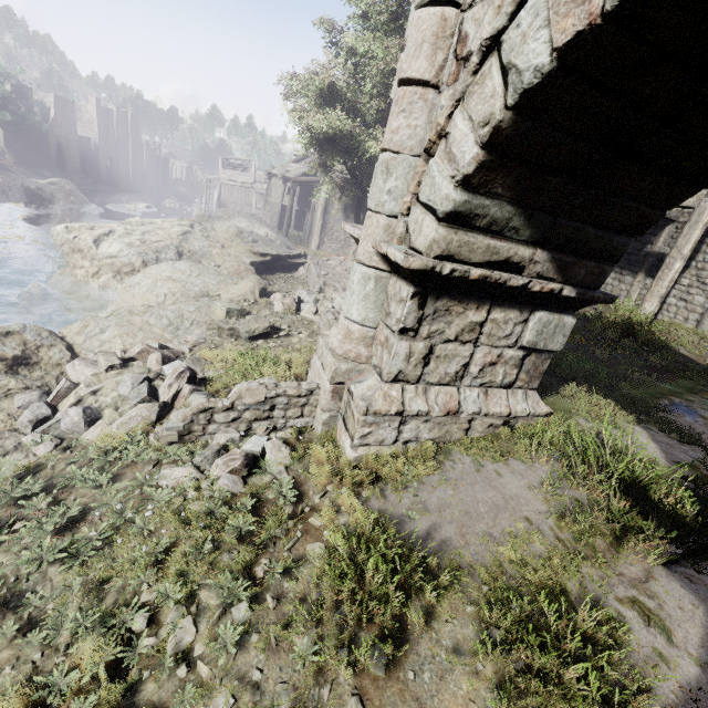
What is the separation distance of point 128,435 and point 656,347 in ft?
37.7

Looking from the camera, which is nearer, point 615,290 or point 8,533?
point 8,533

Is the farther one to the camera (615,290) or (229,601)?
(615,290)

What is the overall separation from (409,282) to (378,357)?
1.08 meters

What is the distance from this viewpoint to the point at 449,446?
4.79 metres

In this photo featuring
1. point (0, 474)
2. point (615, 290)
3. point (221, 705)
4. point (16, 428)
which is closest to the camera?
point (221, 705)

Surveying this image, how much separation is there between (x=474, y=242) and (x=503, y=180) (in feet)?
1.99

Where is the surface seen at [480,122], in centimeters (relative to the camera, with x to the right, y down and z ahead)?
(103, -189, 288)

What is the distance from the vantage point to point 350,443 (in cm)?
443

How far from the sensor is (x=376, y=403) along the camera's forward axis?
4234 mm

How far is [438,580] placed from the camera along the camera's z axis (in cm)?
286

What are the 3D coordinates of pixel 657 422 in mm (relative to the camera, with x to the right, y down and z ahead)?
(4490, 1006, 5234)

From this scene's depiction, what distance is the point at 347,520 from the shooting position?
3.71 metres

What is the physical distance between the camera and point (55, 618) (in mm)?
2912

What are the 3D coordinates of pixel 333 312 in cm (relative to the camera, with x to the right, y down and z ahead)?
(-50, -100, 857)

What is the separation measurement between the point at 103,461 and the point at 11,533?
1039mm

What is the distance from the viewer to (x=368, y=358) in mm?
4664

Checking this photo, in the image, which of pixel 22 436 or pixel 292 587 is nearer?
pixel 292 587

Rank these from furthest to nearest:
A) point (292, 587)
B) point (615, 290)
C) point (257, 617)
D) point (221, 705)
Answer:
point (615, 290) → point (292, 587) → point (257, 617) → point (221, 705)

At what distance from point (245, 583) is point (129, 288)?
12.9 meters

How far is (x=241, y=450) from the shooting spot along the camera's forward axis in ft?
14.0

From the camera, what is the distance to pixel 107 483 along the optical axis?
4172mm

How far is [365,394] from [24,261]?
69.3 feet
